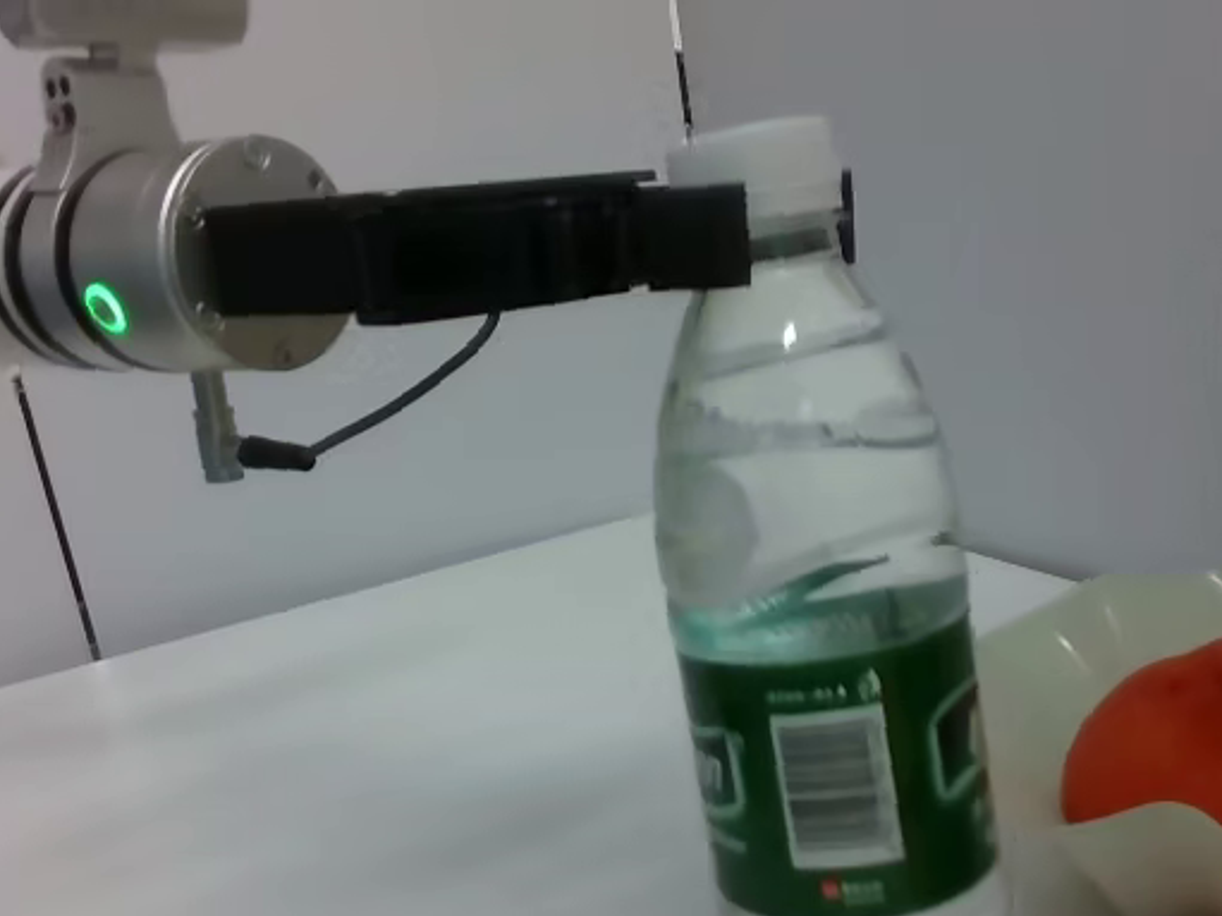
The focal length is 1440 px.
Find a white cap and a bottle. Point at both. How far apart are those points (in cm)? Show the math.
White cap: at (787, 166), depth ≈ 27.9 cm
Bottle: at (809, 556), depth ≈ 28.6 cm
Difference across the image ≈ 7.5 cm
Depth difference = 28.6 - 27.9 = 0.7 cm
Straight-line distance = √(difference across the image² + depth difference²) = √(7.5² + 0.7²) = 7.5 cm
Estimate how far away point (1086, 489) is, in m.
0.651
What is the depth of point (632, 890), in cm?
46.0
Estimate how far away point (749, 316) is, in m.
0.284
